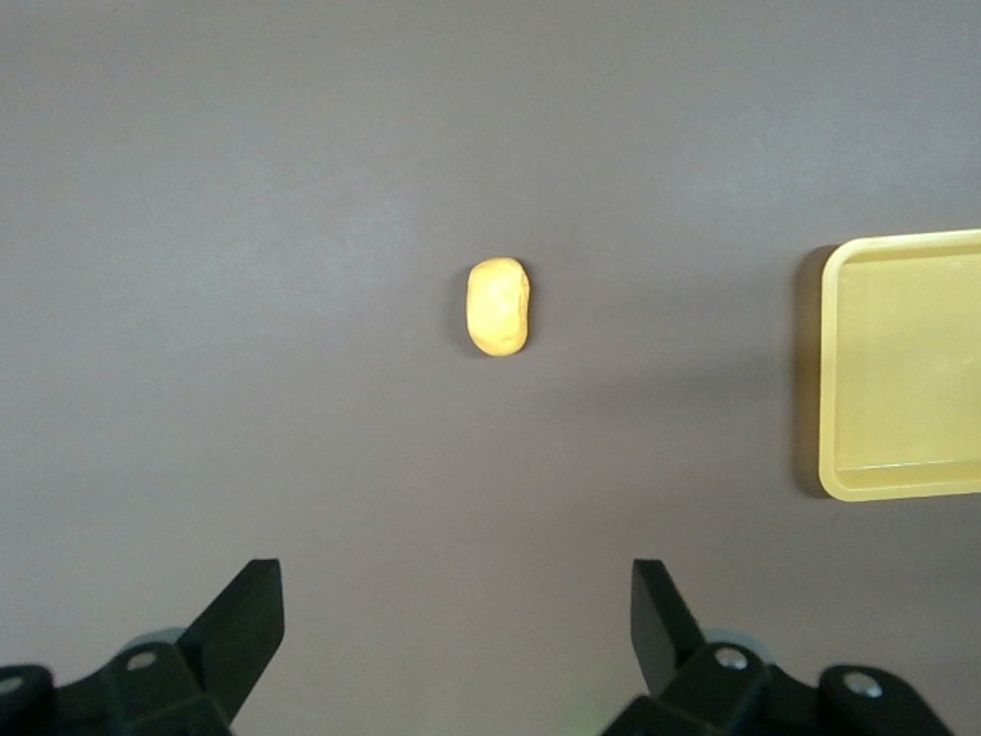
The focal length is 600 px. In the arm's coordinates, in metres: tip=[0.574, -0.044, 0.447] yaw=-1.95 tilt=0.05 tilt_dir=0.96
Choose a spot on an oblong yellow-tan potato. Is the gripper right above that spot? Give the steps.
Oblong yellow-tan potato: at (498, 290)
Where the gripper would land: (507, 401)
Gap right in the picture ≈ -0.003 m
Gap up in the picture ≈ 0.108 m
Picture right, in the arm's axes = (cos(yaw), sin(yaw)) = (cos(-1.95), sin(-1.95)) = (-0.370, -0.929)
Picture up, in the arm's axes = (-sin(yaw), cos(yaw)) = (0.929, -0.370)
Move = gap right * picture right + gap up * picture up = -0.003 * (-0.370, -0.929) + 0.108 * (0.929, -0.370) = (0.101, -0.037) m
Goal = tip + move = (0.574, -0.044) + (0.101, -0.037) = (0.675, -0.081) m
Length of the move = sqrt(0.101^2 + (-0.037)^2) = 0.108 m
Lined up (within 0.02 m)? 0.108 >= 0.02, so no
